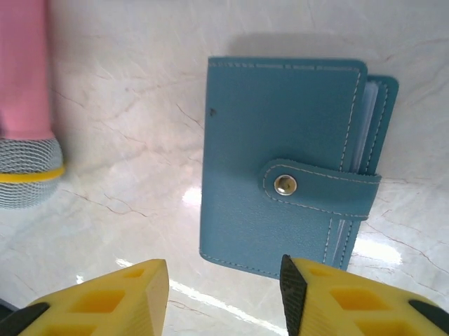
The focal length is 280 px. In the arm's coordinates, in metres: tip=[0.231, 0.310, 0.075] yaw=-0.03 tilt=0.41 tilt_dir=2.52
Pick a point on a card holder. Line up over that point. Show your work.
Card holder: at (287, 118)
Spot straight below the gripper: (256, 221)
Error right in the picture ≈ 0.013 m
Error up in the picture ≈ 0.049 m
Picture right, in the arm's axes = (cos(yaw), sin(yaw)) = (cos(-0.03), sin(-0.03)) = (1.000, -0.030)
Picture up, in the arm's axes = (-sin(yaw), cos(yaw)) = (0.030, 1.000)
Move = error right × picture right + error up × picture up = 0.013 × (1.000, -0.030) + 0.049 × (0.030, 1.000) = (0.014, 0.049) m
Goal = tip + move = (0.231, 0.310) + (0.014, 0.049) = (0.245, 0.359) m
Distance to move = √(0.014² + 0.049²) = 0.051 m
Lined up before the move (within 0.02 m)? 0.051 ≥ 0.02, so no
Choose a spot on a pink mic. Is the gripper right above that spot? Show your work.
Pink mic: at (31, 168)
Spot straight below the gripper: (256, 221)
Error right in the picture ≈ -0.136 m
Error up in the picture ≈ 0.020 m
Picture right, in the arm's axes = (cos(yaw), sin(yaw)) = (cos(-0.03), sin(-0.03)) = (1.000, -0.030)
Picture up, in the arm's axes = (-sin(yaw), cos(yaw)) = (0.030, 1.000)
Move = error right × picture right + error up × picture up = -0.136 × (1.000, -0.030) + 0.020 × (0.030, 1.000) = (-0.135, 0.024) m
Goal = tip + move = (0.231, 0.310) + (-0.135, 0.024) = (0.096, 0.334) m
Distance to move = √((-0.135)² + 0.024²) = 0.137 m
Lined up (within 0.02 m)? 0.137 ≥ 0.02, so no
